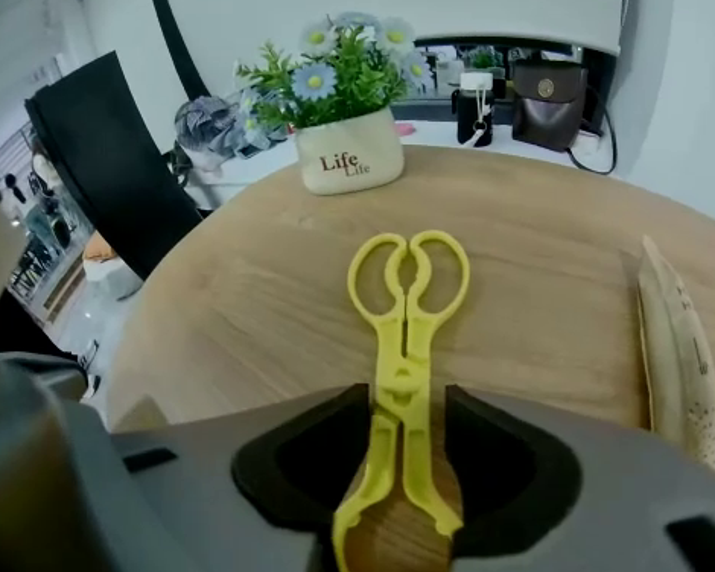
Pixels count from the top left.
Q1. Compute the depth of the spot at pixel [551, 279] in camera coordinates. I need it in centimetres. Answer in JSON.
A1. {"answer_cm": 12}

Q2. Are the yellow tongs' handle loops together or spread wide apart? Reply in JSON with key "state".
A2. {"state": "together"}

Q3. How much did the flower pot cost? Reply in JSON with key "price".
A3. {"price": "can't tell from the photo"}

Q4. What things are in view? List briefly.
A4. Yellow tongs, potted flowers, round wooden table, dark bag, dark bottle, black chair, paper-like packet, gripper jaws

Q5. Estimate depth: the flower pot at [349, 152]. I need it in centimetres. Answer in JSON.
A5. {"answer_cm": 22}

